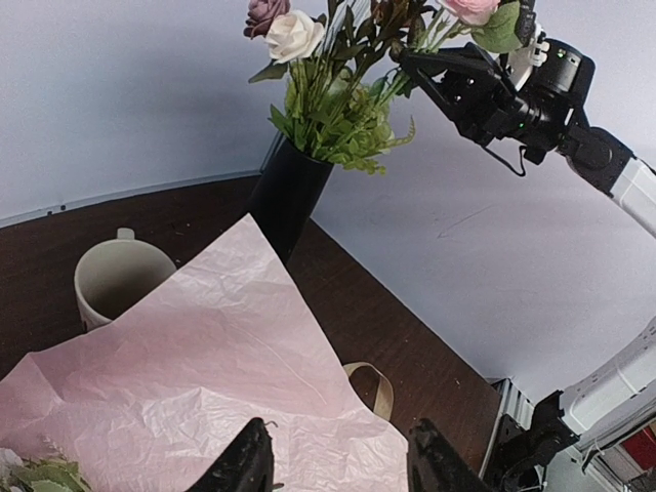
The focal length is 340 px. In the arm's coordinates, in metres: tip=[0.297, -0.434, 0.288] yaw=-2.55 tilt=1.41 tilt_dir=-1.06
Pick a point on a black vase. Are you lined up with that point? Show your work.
Black vase: at (281, 204)
Going straight down, the gripper lands: below the image
Error right in the image ≈ -0.024 m
Error up in the image ≈ 0.348 m
Image right, in the arm's axes = (cos(yaw), sin(yaw)) = (cos(-2.55), sin(-2.55)) = (-0.830, -0.558)
Image up, in the arm's axes = (-sin(yaw), cos(yaw)) = (0.558, -0.830)
Move = error right * image right + error up * image up = -0.024 * (-0.830, -0.558) + 0.348 * (0.558, -0.830) = (0.214, -0.275) m
Target = tip + move = (0.297, -0.434) + (0.214, -0.275) = (0.511, -0.709) m
Length of the move = sqrt(0.214^2 + (-0.275)^2) = 0.348 m
Lined up (within 0.02 m)? 0.348 >= 0.02, so no
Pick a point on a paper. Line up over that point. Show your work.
Paper: at (141, 399)
Going straight down, the gripper lands: below the image
Error right in the image ≈ -0.089 m
Error up in the image ≈ 0.103 m
Image right, in the arm's axes = (cos(yaw), sin(yaw)) = (cos(-2.55), sin(-2.55)) = (-0.830, -0.558)
Image up, in the arm's axes = (-sin(yaw), cos(yaw)) = (0.558, -0.830)
Move = error right * image right + error up * image up = -0.089 * (-0.830, -0.558) + 0.103 * (0.558, -0.830) = (0.131, -0.036) m
Target = tip + move = (0.297, -0.434) + (0.131, -0.036) = (0.428, -0.470) m
Length of the move = sqrt(0.131^2 + (-0.036)^2) = 0.136 m
Already lined up (within 0.02 m)? 0.136 >= 0.02, so no
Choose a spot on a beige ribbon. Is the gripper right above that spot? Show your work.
Beige ribbon: at (383, 404)
Going straight down, the gripper lands: below the image
Error right in the image ≈ 0.206 m
Error up in the image ≈ 0.208 m
Image right, in the arm's axes = (cos(yaw), sin(yaw)) = (cos(-2.55), sin(-2.55)) = (-0.830, -0.558)
Image up, in the arm's axes = (-sin(yaw), cos(yaw)) = (0.558, -0.830)
Move = error right * image right + error up * image up = 0.206 * (-0.830, -0.558) + 0.208 * (0.558, -0.830) = (-0.055, -0.288) m
Target = tip + move = (0.297, -0.434) + (-0.055, -0.288) = (0.242, -0.722) m
Length of the move = sqrt((-0.055)^2 + (-0.288)^2) = 0.293 m
Lined up (within 0.02 m)? 0.293 >= 0.02, so no
